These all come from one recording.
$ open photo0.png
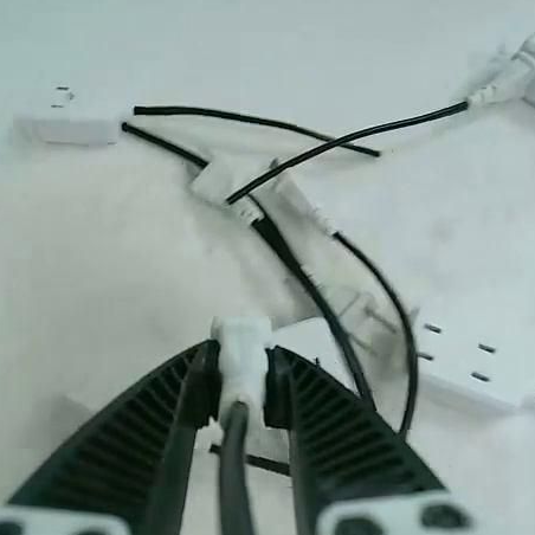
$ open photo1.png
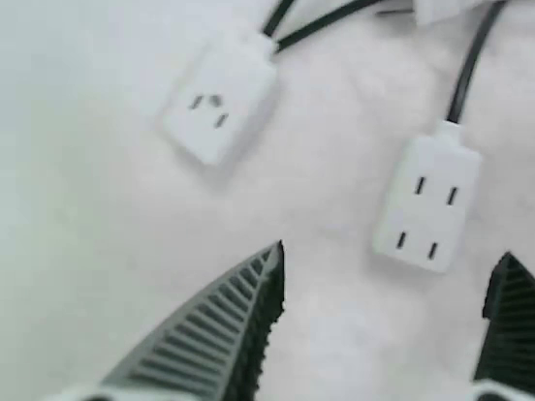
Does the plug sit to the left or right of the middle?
right

